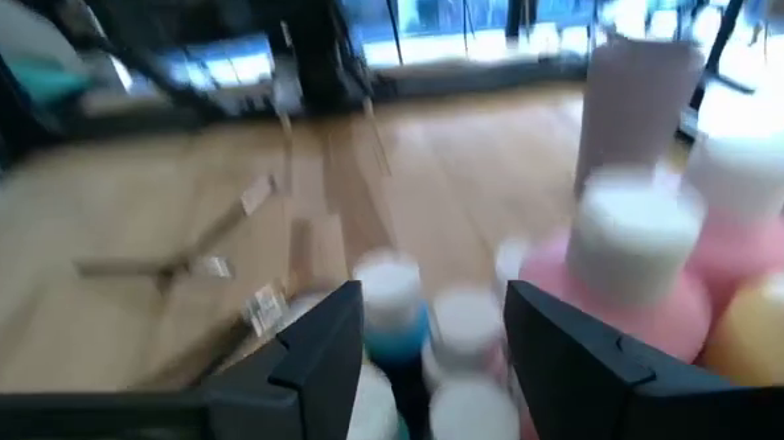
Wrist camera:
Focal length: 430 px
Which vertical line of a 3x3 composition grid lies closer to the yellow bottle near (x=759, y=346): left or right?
right
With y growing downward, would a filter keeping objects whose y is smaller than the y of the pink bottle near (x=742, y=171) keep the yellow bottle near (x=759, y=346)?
no
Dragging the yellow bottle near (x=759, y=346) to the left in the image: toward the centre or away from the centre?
toward the centre
